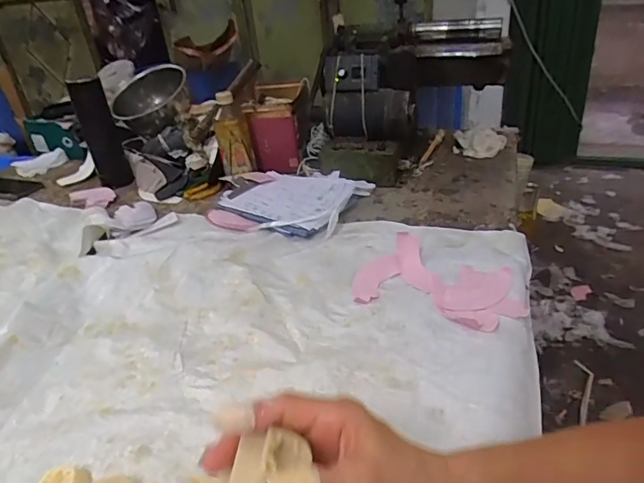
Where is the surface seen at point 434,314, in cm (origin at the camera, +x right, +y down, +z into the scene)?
(13.7, 8.9, 56.0)

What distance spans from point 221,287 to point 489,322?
0.352 metres

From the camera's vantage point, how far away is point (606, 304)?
5.032 feet

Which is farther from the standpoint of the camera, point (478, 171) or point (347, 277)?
point (478, 171)

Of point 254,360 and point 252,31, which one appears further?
point 252,31

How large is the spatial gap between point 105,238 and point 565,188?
2.108 meters

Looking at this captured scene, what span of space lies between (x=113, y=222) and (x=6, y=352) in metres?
0.291

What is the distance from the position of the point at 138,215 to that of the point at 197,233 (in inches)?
4.71

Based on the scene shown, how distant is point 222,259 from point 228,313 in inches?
4.11

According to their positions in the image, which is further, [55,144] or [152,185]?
[55,144]

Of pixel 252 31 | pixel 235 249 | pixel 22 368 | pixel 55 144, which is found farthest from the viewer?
pixel 252 31

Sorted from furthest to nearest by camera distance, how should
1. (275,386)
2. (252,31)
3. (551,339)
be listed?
(252,31) > (551,339) > (275,386)

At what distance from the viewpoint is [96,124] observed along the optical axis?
0.968 metres

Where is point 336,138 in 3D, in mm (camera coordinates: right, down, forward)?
(28, -194, 880)

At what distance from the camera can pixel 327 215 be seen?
29.59 inches

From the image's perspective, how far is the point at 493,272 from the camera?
0.612m

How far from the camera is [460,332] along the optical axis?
0.527 meters

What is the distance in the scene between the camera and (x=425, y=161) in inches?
37.08

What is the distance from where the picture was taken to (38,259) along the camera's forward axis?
0.765 metres

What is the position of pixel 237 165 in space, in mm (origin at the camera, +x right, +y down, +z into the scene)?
(-162, -147, 913)

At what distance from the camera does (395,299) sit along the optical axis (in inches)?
23.37

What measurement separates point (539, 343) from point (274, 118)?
3.500 feet

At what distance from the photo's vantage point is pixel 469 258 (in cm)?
63.6
